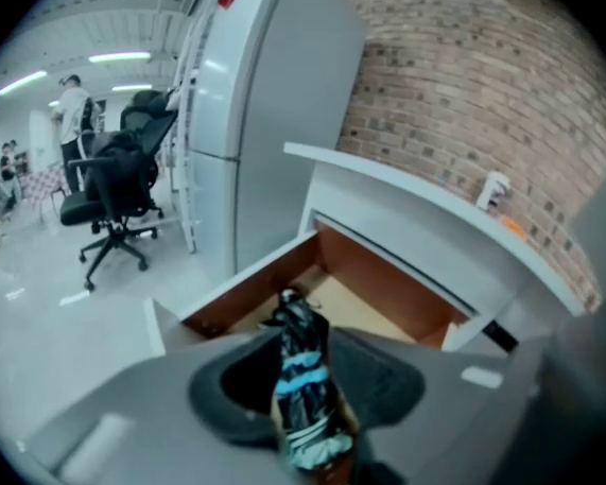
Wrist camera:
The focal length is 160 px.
> Let me check the distance from the spot at pixel (407, 120) to the spot at pixel (186, 244). In cm, please. Round it.
149 centimetres.
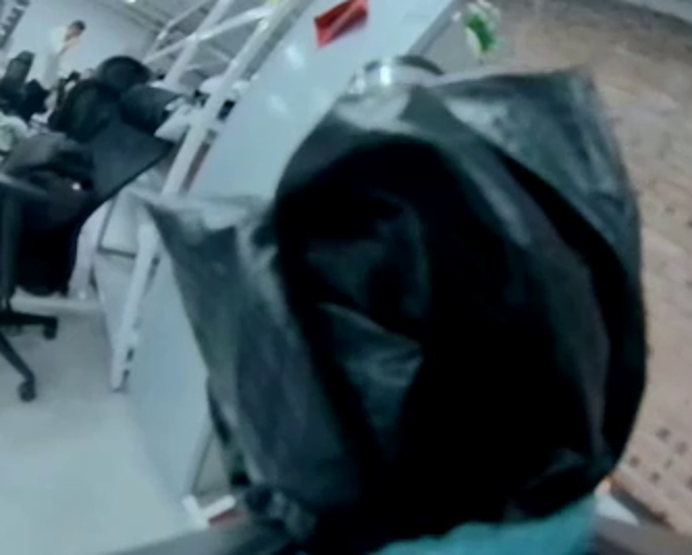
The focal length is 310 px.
> Let me check the distance from the spot at pixel (165, 127) to the spot at pixel (171, 393). In cm, please. Round it.
83 centimetres.
